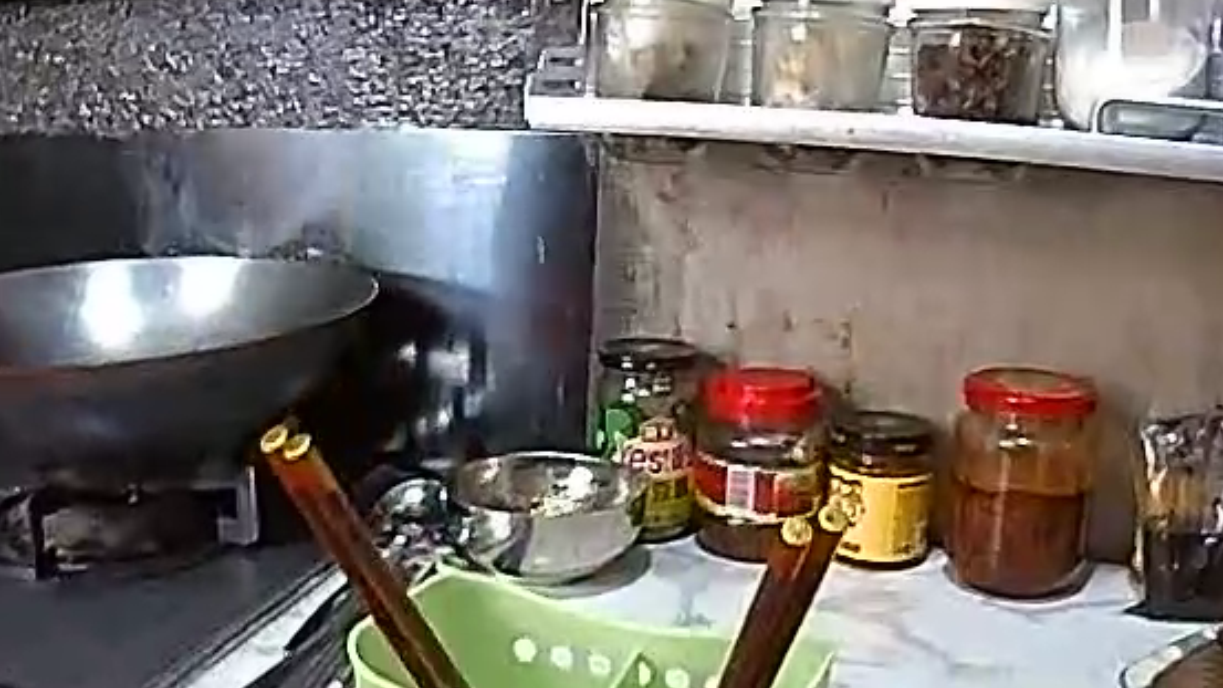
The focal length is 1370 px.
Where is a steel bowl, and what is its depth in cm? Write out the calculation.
Location: (542, 516)
Edges: (454, 517), (635, 517)
Span in the image = 635 - 454 = 181 px
Real span ≈ 11.0 cm
Depth = focal length * real span / span in the image = 1370 * 11.0 / 181 = 83.3 cm
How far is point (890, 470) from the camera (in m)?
0.859
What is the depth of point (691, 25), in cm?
77.7
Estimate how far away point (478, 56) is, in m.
0.901
